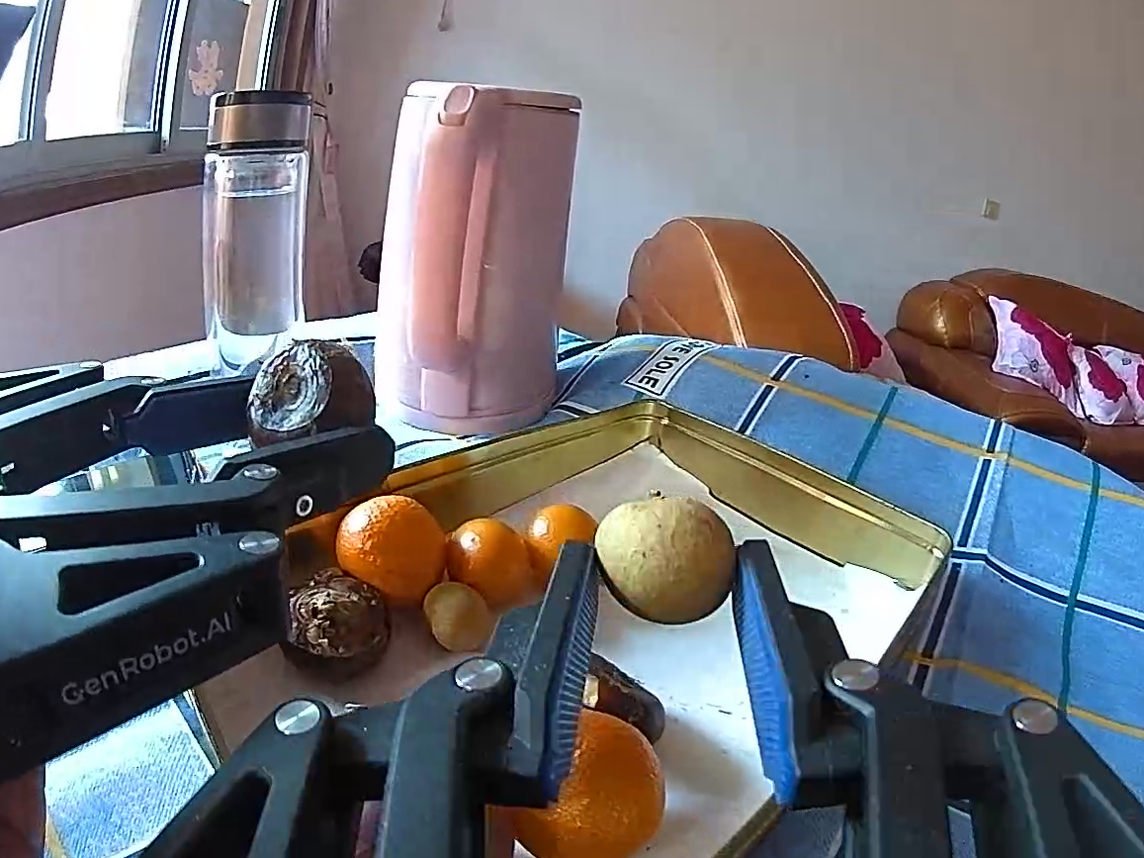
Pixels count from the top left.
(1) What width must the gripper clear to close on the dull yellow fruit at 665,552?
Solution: 1.0 in.
